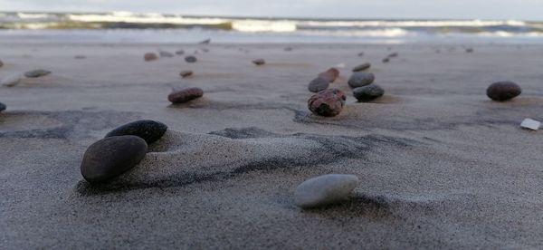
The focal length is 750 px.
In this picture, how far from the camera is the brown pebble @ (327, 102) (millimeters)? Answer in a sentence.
The camera sees the brown pebble @ (327, 102) at a depth of 746 mm.

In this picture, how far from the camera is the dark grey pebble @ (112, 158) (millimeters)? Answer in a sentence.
The camera sees the dark grey pebble @ (112, 158) at a depth of 520 mm.

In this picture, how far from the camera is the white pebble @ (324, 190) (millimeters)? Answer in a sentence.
The camera sees the white pebble @ (324, 190) at a depth of 479 mm.

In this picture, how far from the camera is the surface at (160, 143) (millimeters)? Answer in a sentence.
The camera sees the surface at (160, 143) at a depth of 610 mm.

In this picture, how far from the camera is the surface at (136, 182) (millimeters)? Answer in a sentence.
The camera sees the surface at (136, 182) at a depth of 526 mm.

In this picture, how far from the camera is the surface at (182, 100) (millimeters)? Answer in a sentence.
The camera sees the surface at (182, 100) at a depth of 855 mm.

